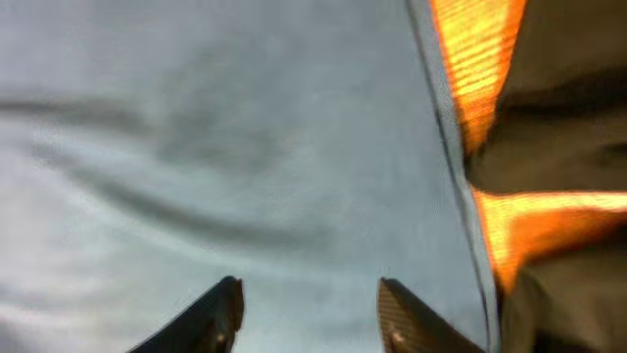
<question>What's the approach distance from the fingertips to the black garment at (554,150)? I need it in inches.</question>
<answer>1.8</answer>
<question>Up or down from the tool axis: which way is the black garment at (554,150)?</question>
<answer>up</answer>
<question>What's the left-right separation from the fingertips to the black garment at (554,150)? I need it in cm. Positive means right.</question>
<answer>9.6</answer>
